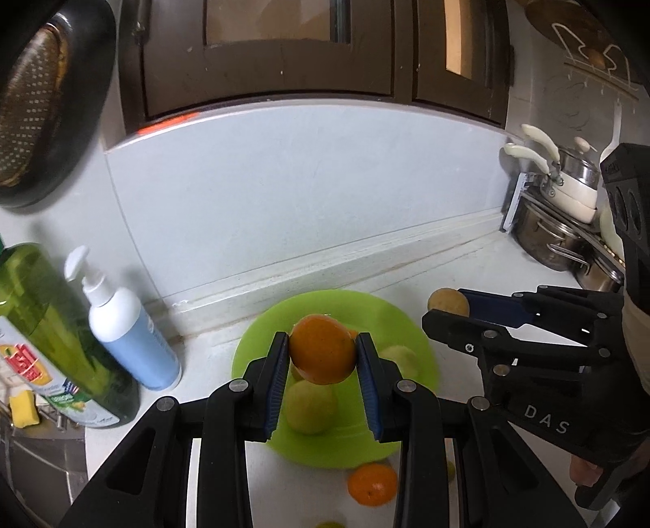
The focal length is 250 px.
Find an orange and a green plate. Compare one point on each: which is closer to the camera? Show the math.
Orange: pixel (321, 345), depth ≈ 10.6 cm
Green plate: pixel (348, 444), depth ≈ 18.8 cm
Depths: 10.6 < 18.8
Answer: orange
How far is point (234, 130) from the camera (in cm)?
19.5
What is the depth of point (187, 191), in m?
0.210
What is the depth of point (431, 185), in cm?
34.7
